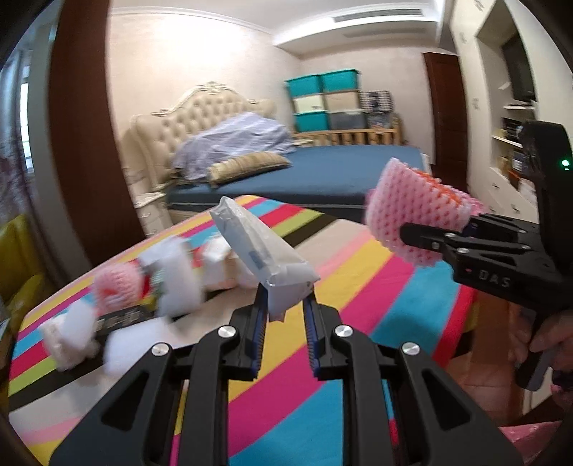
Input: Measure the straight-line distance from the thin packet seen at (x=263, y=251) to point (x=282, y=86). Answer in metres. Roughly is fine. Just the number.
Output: 3.79
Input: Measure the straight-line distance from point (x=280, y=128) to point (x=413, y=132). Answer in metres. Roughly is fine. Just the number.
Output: 2.51
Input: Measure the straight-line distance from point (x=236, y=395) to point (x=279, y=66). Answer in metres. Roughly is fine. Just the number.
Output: 4.03
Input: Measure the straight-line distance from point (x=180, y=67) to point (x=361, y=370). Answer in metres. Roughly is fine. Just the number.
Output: 2.68
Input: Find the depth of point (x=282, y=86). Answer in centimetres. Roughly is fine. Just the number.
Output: 302
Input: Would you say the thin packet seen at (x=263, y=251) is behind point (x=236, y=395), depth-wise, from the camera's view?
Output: no
